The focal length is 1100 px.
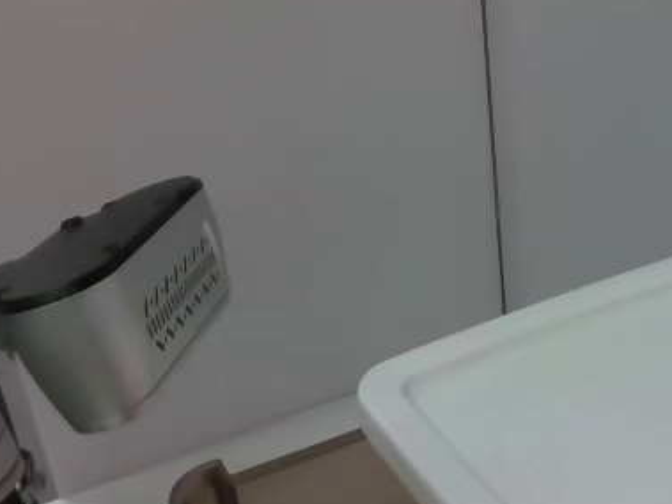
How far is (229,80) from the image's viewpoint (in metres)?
0.669

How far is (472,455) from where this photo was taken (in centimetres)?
35.0

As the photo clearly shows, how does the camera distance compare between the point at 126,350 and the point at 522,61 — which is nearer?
the point at 126,350

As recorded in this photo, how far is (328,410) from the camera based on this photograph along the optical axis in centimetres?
77.8

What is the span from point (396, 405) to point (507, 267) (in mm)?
490

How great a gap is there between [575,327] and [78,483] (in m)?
0.411

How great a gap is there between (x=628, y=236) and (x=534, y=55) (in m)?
0.172

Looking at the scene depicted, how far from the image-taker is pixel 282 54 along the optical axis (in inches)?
26.70

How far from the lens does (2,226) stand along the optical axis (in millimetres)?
642

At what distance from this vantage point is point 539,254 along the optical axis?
83.9 cm

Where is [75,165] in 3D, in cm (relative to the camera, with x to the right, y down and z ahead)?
(-15.3, -5.1, 64.7)

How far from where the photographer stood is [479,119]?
768mm

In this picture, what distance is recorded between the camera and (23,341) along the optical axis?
0.897 ft

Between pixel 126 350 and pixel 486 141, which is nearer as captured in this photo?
pixel 126 350

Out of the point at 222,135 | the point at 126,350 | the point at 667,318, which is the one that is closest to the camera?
the point at 126,350

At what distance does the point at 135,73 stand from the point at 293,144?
11.7 cm

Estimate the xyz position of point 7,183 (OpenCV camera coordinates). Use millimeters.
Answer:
(-189, -39, 633)

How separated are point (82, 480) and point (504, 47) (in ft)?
1.306

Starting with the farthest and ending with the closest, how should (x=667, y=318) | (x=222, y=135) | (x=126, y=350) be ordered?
(x=222, y=135) → (x=667, y=318) → (x=126, y=350)

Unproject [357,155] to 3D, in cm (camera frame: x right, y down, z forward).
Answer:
(1.4, -6.4, 73.3)

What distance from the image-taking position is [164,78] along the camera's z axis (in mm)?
649

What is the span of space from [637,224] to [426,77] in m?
0.215
